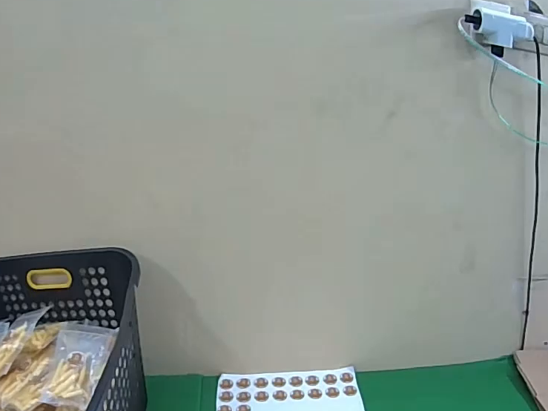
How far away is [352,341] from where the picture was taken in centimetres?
98.1

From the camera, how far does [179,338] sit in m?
0.94

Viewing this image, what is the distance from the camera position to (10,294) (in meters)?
0.84

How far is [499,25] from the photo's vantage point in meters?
0.66

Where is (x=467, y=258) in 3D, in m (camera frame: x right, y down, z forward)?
(0.411, 0.099, 0.899)

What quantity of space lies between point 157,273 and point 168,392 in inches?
11.04

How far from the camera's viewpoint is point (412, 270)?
914 mm

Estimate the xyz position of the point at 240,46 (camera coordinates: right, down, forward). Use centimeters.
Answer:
(-5.2, -27.5, 74.8)

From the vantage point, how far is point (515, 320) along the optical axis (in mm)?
980

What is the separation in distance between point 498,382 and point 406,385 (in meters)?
0.24

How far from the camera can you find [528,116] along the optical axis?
30.02 inches

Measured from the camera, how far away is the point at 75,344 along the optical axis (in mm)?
703

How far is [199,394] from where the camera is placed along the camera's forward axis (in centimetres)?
92.9

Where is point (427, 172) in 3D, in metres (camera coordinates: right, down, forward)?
(0.287, -0.069, 0.823)
